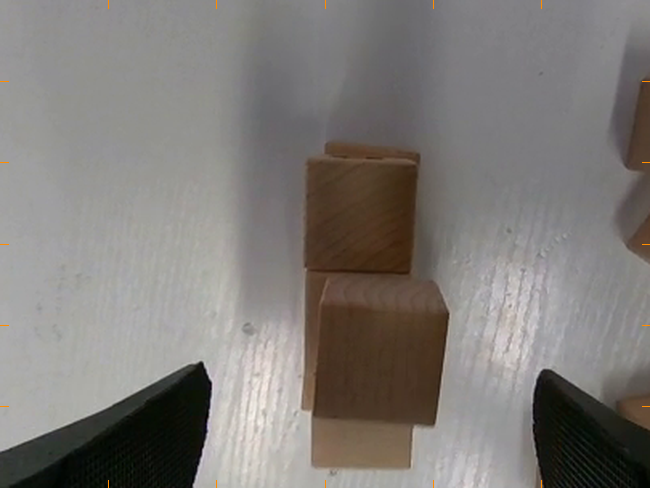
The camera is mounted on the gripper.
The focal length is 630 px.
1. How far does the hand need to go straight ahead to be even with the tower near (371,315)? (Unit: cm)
0.9
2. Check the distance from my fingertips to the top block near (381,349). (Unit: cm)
0.8
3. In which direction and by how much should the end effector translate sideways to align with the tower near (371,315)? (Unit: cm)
0.1 to the right
